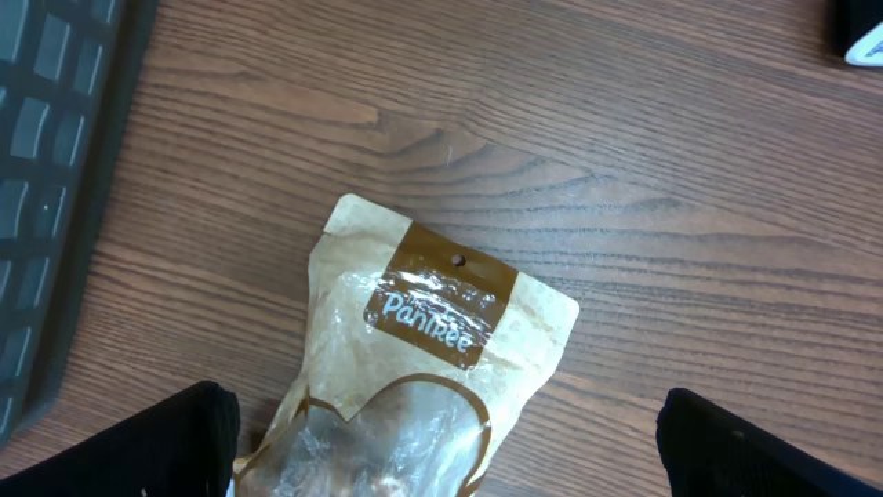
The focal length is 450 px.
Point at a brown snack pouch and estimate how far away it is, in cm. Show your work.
Pixel: (439, 329)
Opposite edges: (305, 349), (506, 434)
Span in the image = sqrt((506 - 305)**2 + (434 - 349)**2) = 218 px
Physical span ~ 12.7 cm
Depth = focal length * physical span / span in the image = 450 * 12.7 / 218 = 26.2 cm
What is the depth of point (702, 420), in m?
0.08
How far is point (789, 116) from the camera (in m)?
0.27
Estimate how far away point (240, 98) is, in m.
0.27
